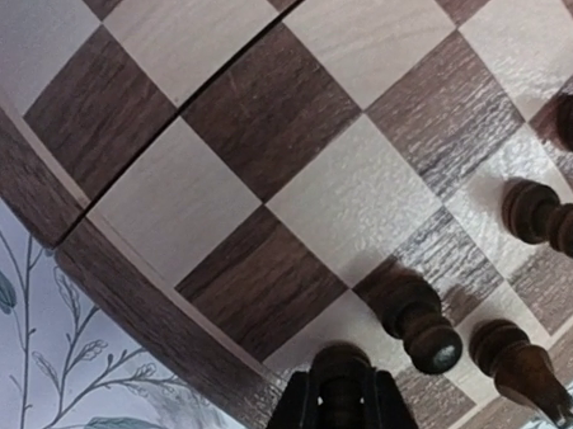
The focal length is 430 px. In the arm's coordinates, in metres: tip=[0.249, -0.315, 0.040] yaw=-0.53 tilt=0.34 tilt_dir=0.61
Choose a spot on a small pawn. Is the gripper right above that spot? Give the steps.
Small pawn: pixel (536, 218)
Spot straight below the gripper: (334, 362)
Error right in the picture ≈ 0.047 m
Error up in the picture ≈ 0.039 m
Picture right, in the arm's axes = (cos(yaw), sin(yaw)) = (cos(-0.53), sin(-0.53)) = (0.863, -0.506)
Picture up, in the arm's axes = (-sin(yaw), cos(yaw)) = (0.506, 0.863)
Move = error right × picture right + error up × picture up = 0.047 × (0.863, -0.506) + 0.039 × (0.506, 0.863) = (0.060, 0.010) m
New position = tip + move = (0.249, -0.315) + (0.060, 0.010) = (0.309, -0.305) m
Length of the move = √(0.060² + 0.010²) = 0.061 m
Lined up (within 0.02 m)? 0.061 ≥ 0.02, so no
